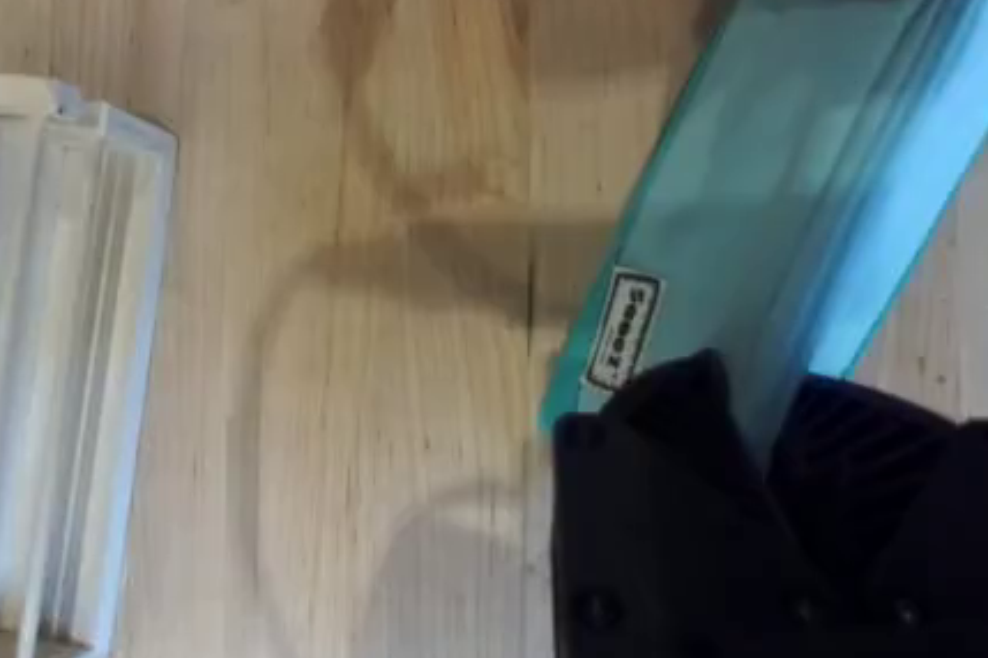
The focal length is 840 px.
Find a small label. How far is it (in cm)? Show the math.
Location: (636, 293)
Edges: (608, 390), (640, 274)
Span in pixels = √((640 − 608)² + (390 − 274)²) = 120 px
Physical span ≈ 3.2 cm
Depth = focal length × physical span / span in pixels = 840 × 3.2 / 120 = 22.4 cm
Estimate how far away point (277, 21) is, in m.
0.289
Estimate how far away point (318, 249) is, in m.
0.286
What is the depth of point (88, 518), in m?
0.279
